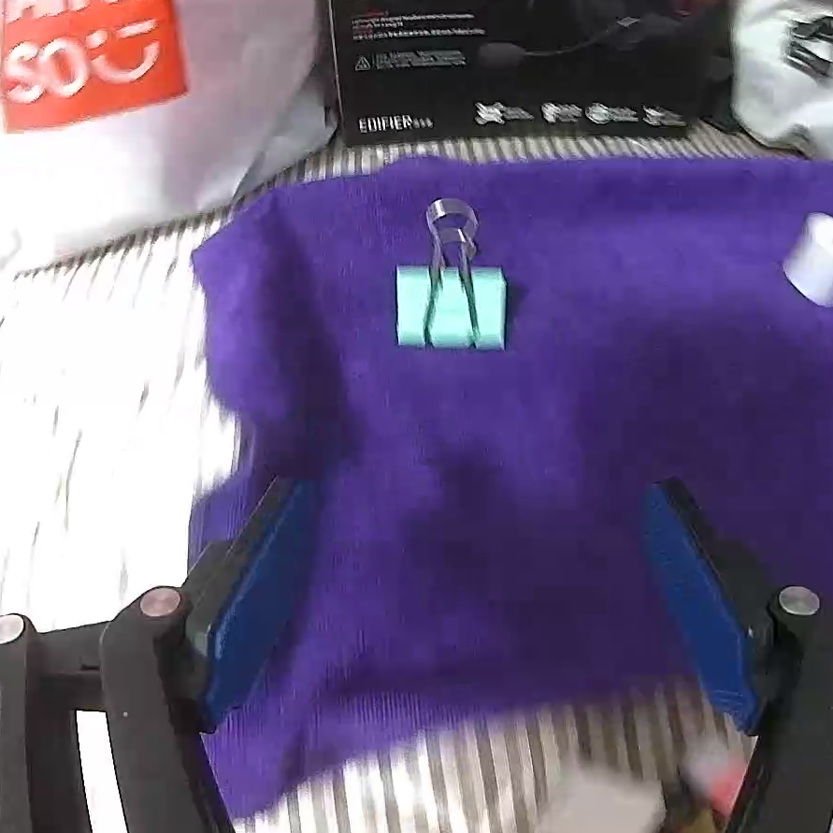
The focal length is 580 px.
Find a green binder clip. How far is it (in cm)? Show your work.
Position in the image: (443, 306)
Endpoints: (396, 273), (501, 273)
Span in the image = 501 - 396 = 105 px
Real span ≈ 4.0 cm
Depth = focal length * real span / span in the image = 580 * 4.0 / 105 = 22.1 cm
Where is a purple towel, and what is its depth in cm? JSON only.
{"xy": [480, 576], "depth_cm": 17.4}
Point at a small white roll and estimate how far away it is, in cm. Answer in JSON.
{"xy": [827, 255], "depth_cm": 23.2}
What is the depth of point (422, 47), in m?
0.259
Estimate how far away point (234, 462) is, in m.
0.156
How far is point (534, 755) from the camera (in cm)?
14.5
